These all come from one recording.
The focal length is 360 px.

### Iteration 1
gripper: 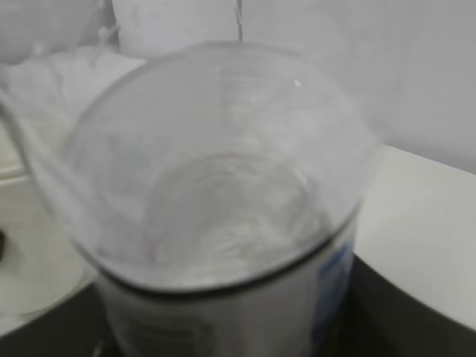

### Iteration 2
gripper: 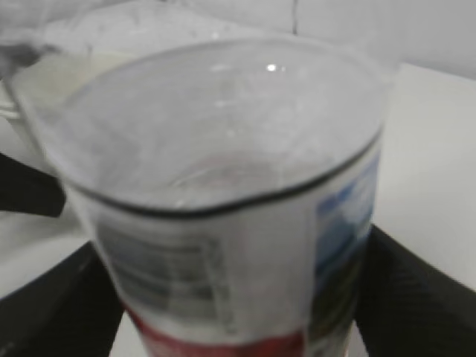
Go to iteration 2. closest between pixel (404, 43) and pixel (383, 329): pixel (383, 329)
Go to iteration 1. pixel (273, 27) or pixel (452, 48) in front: pixel (452, 48)
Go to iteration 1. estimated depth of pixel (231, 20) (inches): 20.0
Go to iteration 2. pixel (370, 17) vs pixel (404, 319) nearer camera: pixel (404, 319)
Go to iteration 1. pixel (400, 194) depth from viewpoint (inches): 12.7
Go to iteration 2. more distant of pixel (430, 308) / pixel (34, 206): pixel (34, 206)
